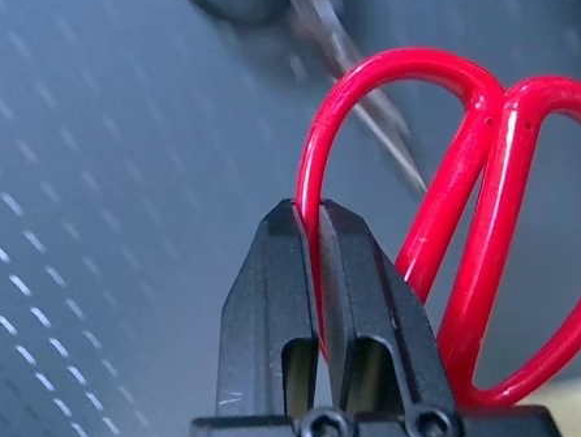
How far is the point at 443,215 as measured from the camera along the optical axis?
11.1 cm

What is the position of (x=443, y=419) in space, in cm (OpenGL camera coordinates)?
(2.0, -2.6, -6.6)

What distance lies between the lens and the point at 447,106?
246 millimetres

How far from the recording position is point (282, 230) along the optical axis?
4.28 inches

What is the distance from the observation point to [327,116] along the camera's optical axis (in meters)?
0.120

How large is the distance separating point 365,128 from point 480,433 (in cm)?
20.3

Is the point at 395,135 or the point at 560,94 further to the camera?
the point at 395,135

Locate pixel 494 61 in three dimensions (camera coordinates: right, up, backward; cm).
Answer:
(9.5, 7.3, -23.6)

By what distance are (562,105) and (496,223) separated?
28 mm

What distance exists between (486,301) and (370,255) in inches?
1.04

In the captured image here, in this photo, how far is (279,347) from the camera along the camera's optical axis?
81 mm

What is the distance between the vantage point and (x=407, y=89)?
0.801 feet

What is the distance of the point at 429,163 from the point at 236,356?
0.201 metres

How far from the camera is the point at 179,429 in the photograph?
0.349m

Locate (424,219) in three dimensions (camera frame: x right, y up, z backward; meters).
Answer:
(0.030, 0.000, -0.114)

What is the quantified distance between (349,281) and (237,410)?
3.2cm

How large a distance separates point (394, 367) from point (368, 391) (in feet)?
0.038

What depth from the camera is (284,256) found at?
100mm

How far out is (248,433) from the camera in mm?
63
